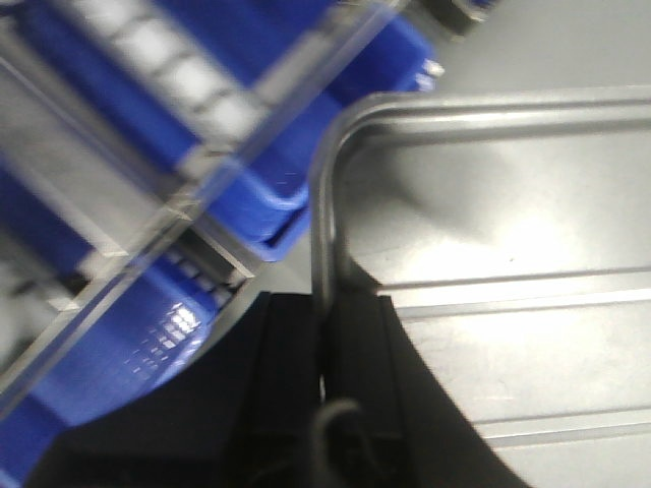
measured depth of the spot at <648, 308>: 0.160 m.
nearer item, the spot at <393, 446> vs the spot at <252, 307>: The spot at <393, 446>.
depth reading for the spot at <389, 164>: 0.142 m.
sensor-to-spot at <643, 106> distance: 0.141 m.
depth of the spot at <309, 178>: 0.123 m.
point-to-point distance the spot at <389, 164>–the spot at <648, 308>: 0.097 m.
